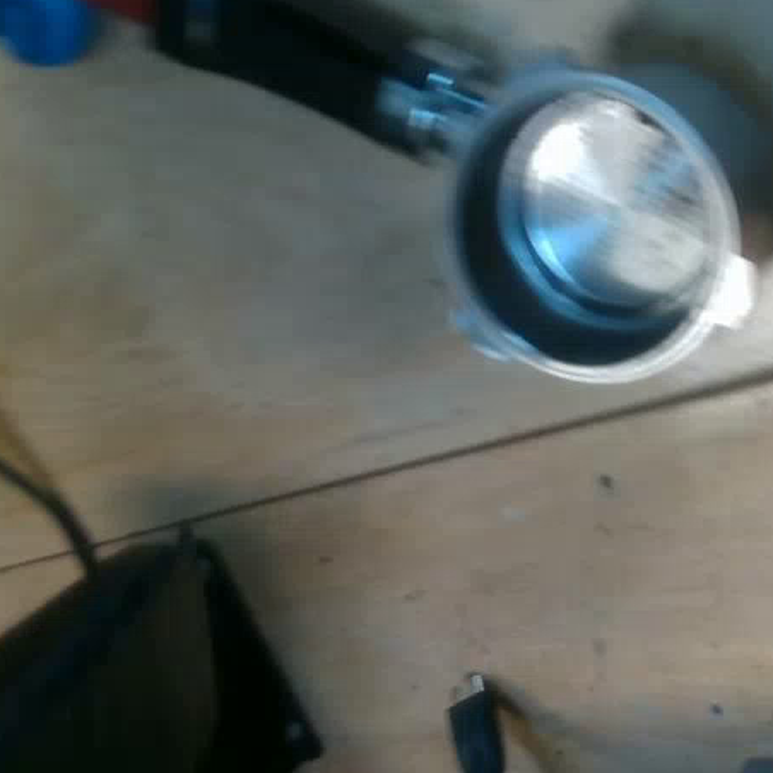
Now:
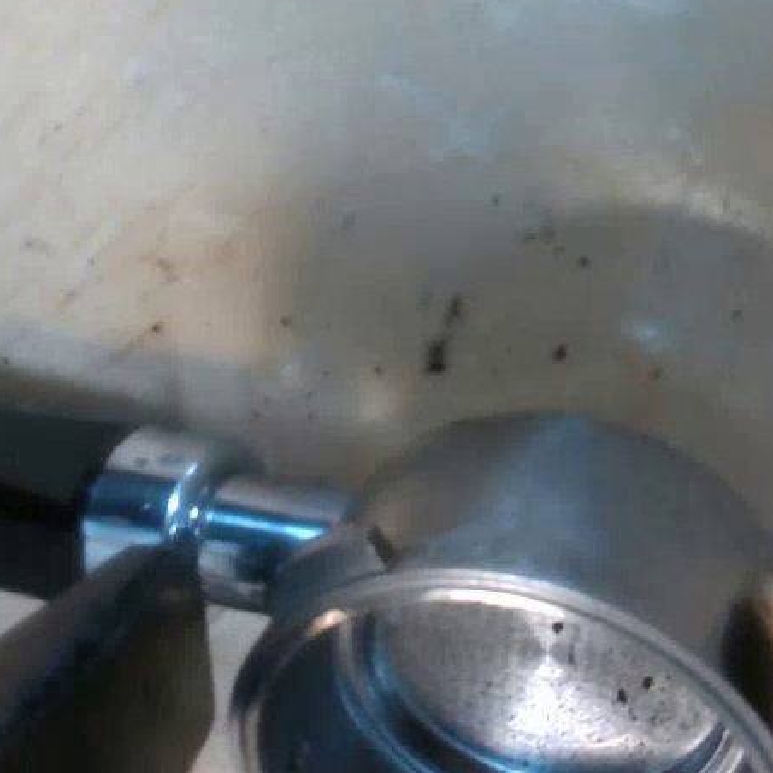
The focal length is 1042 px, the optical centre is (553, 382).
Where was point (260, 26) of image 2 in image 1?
out of view
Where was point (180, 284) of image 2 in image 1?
out of view
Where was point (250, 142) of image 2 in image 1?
out of view
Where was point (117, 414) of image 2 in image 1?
[421, 42]
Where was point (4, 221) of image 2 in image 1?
out of view
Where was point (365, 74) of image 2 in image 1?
out of view
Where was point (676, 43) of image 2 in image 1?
out of view
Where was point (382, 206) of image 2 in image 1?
out of view
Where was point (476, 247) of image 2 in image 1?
out of view
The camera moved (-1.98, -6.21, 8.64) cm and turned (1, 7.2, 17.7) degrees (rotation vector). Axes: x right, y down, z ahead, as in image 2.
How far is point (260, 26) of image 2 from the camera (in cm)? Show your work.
In image 1: out of view, so can't triangulate
Estimated depth: about 11.3 cm
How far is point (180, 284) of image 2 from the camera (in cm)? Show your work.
In image 1: out of view, so can't triangulate
Estimated depth: about 13.5 cm
